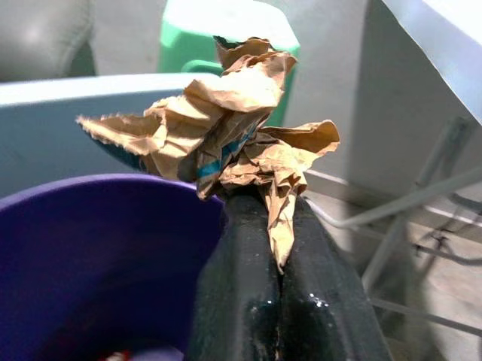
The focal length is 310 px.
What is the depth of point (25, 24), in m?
0.470
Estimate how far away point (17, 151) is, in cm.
24.3
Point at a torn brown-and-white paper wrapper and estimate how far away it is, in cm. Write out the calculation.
Position in the image: (203, 137)
Edges: (188, 181), (280, 51)
Size in pixels = sqrt((280 - 188)^2 + (181 - 51)^2) = 159 px
True size ≈ 4.9 cm
Distance from the camera = focal length * true size / size in pixels = 310 * 4.9 / 159 = 9.6 cm
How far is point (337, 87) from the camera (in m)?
0.882
